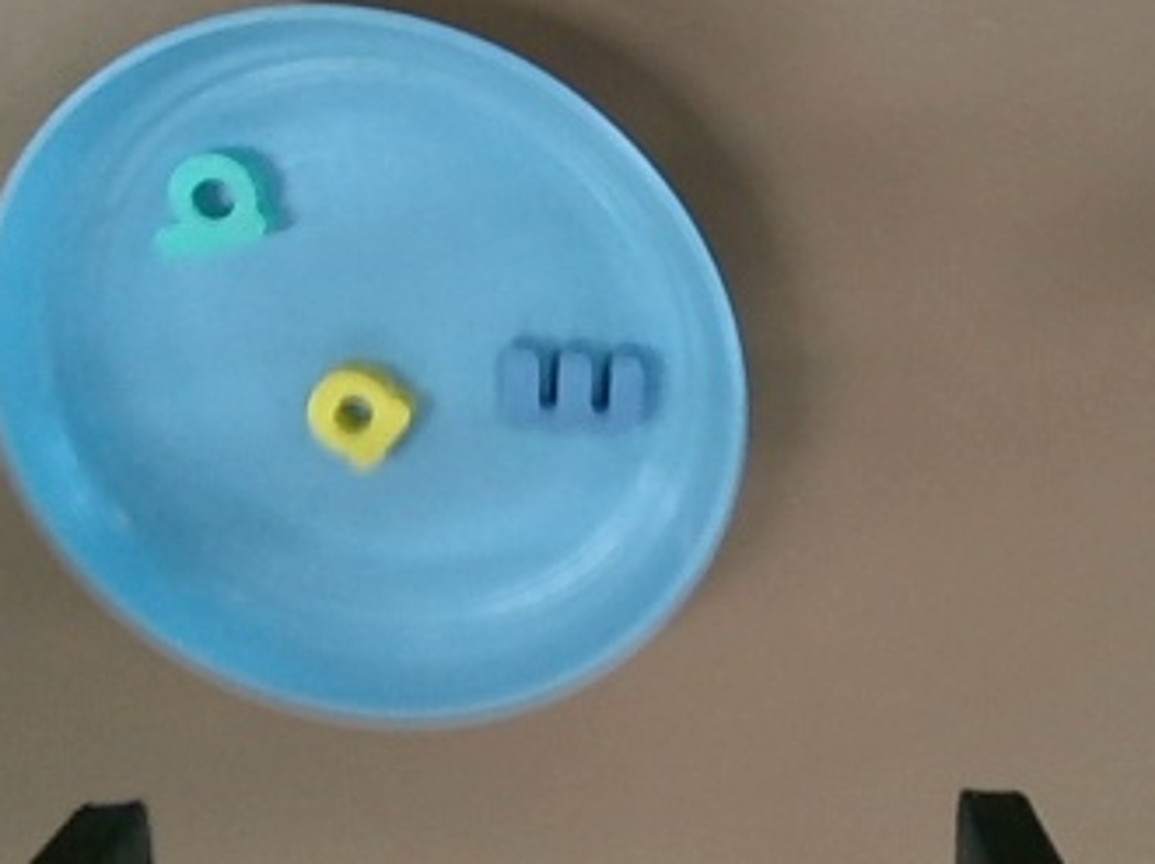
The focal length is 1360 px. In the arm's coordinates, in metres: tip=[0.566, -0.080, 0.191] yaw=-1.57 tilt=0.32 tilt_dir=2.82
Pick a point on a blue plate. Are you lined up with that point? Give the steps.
Blue plate: pixel (292, 197)
Going straight down, the gripper lands at: (680, 278)
Offset right in the image ≈ -0.100 m
Offset up in the image ≈ 0.017 m
Image right, in the arm's axes = (cos(yaw), sin(yaw)) = (cos(-1.57), sin(-1.57)) = (0.001, -1.000)
Image up, in the arm's axes = (-sin(yaw), cos(yaw)) = (1.000, 0.001)
Move = offset right × image right + offset up × image up = -0.100 × (0.001, -1.000) + 0.017 × (1.000, 0.001) = (0.017, 0.100) m
Goal = tip + move = (0.566, -0.080) + (0.017, 0.100) = (0.583, 0.020) m
Distance to move = √(0.017² + 0.100²) = 0.101 m
Lined up (within 0.02 m)? 0.101 ≥ 0.02, so no
